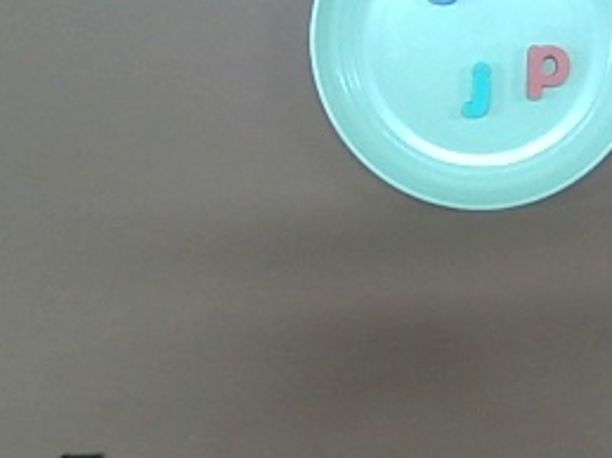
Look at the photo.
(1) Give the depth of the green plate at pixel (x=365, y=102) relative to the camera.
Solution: about 542 millimetres
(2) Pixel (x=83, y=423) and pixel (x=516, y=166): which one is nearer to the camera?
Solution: pixel (x=516, y=166)
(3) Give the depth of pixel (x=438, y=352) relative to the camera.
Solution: about 584 millimetres
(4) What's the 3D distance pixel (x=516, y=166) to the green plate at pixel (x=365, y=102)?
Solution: about 98 millimetres
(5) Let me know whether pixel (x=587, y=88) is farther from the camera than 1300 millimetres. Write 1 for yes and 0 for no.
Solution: 0
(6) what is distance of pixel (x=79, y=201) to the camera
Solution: about 598 millimetres
